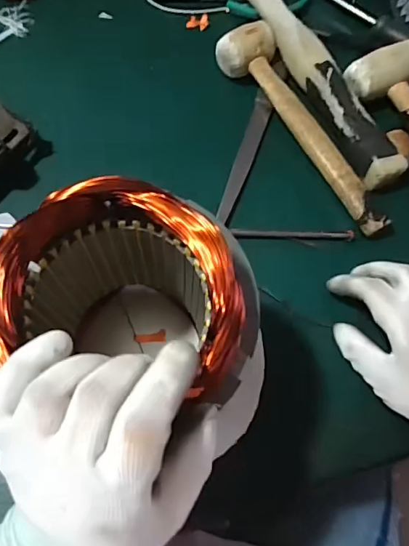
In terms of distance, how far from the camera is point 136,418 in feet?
0.526

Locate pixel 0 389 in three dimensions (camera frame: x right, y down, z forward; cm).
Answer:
(-9.1, 5.2, 17.6)

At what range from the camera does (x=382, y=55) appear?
0.477 metres

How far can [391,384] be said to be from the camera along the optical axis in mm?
339

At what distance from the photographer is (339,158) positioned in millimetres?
447

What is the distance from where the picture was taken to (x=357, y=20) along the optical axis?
0.562m

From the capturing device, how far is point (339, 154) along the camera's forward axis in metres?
0.447

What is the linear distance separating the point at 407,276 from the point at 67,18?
495 mm

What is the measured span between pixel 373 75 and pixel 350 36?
0.117 m

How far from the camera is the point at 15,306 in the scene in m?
0.217

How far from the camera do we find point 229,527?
17.11 inches

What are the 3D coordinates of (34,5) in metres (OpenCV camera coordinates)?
(-0.218, -0.332, 0.549)

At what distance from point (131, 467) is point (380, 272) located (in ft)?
0.946

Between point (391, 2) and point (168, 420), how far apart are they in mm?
600

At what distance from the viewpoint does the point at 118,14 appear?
55.6 centimetres

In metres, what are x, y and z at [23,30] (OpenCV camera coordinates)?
(-0.225, -0.293, 0.529)

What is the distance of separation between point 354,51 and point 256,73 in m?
0.147

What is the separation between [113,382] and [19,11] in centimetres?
55.4
